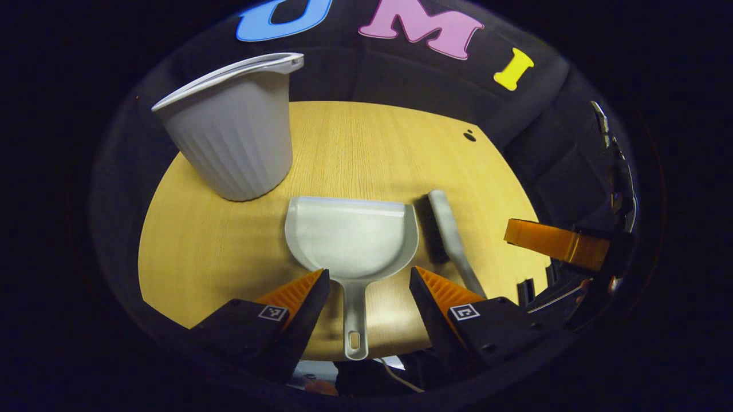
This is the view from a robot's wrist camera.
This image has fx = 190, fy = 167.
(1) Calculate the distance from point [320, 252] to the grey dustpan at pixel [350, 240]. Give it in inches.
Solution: about 1.8in
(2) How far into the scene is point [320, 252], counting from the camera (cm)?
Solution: about 23.4cm
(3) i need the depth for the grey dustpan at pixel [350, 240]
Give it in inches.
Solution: about 9.9in
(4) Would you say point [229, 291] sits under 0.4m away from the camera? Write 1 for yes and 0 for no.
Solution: 1
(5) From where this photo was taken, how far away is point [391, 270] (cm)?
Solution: about 21.9cm
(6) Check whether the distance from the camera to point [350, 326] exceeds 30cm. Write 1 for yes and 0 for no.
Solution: 0
